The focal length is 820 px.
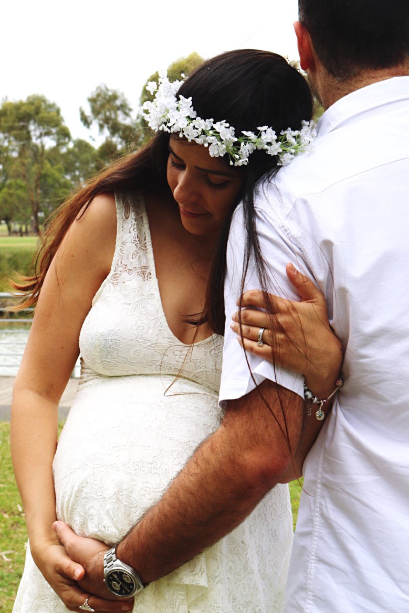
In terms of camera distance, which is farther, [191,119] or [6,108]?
[6,108]

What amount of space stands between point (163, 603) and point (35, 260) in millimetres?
1115

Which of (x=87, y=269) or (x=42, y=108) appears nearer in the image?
(x=87, y=269)

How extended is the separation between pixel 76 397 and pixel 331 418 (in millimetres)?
843

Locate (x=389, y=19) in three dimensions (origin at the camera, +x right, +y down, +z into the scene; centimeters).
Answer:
(36, -55, 163)

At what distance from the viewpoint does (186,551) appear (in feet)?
5.68

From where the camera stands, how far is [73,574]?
184 centimetres

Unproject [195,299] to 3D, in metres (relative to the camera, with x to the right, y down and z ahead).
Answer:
(-0.02, -0.02, 2.12)

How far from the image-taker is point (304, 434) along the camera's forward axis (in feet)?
5.45

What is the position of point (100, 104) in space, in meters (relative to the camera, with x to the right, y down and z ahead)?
(-4.15, -8.05, 33.59)

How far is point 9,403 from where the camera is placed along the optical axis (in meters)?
9.86

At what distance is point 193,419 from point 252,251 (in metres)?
0.55

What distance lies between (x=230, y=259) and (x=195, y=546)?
24.3 inches

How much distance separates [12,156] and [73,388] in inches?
1303

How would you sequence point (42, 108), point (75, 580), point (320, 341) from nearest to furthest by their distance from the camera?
point (320, 341) < point (75, 580) < point (42, 108)

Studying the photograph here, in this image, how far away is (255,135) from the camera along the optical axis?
1850 mm

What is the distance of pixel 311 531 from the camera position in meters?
1.62

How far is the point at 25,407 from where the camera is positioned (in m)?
2.21

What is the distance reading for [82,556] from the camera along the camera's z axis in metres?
1.86

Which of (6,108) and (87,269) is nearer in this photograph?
(87,269)

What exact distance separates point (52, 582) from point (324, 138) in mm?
1194

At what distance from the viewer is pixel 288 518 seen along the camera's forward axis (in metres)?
2.28

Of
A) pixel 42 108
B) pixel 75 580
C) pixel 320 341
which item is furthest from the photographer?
pixel 42 108
